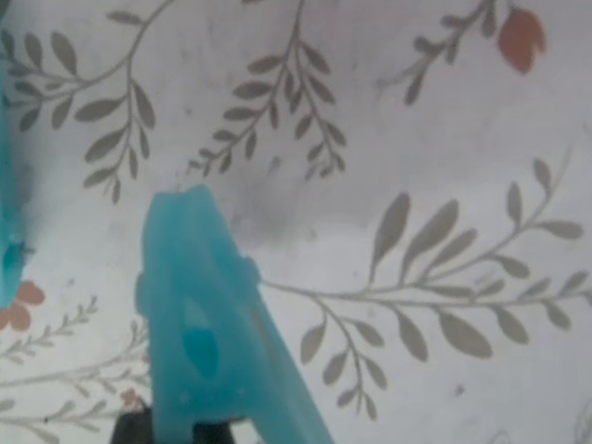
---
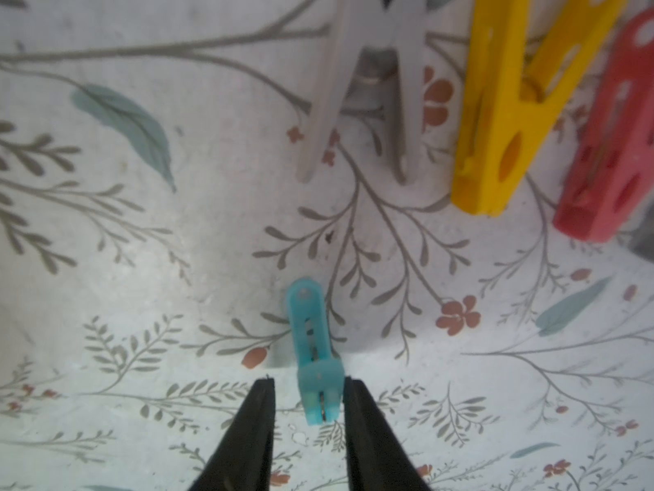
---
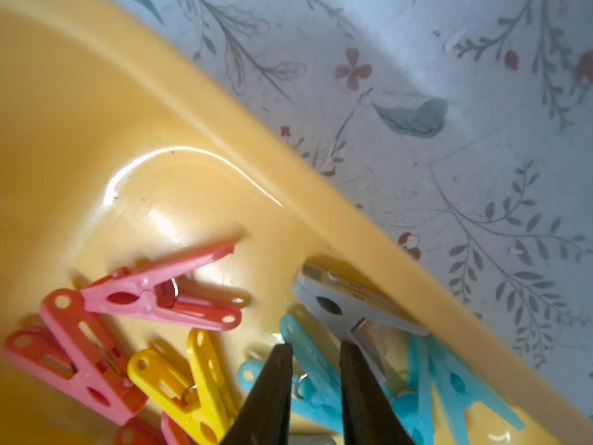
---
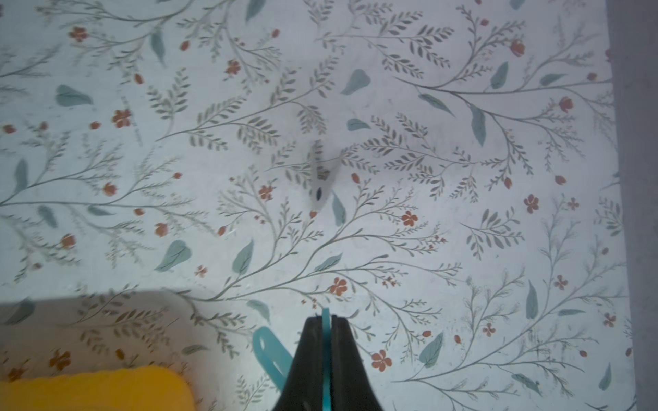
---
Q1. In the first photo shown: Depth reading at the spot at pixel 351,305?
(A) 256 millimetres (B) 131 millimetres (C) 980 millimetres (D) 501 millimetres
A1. (B) 131 millimetres

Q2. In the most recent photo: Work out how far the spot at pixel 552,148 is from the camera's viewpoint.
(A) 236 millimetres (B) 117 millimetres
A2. (A) 236 millimetres

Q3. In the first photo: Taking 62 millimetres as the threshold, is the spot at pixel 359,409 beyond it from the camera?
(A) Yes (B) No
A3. (A) Yes

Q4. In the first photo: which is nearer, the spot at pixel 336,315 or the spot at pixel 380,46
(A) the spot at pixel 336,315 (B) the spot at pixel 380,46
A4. (B) the spot at pixel 380,46

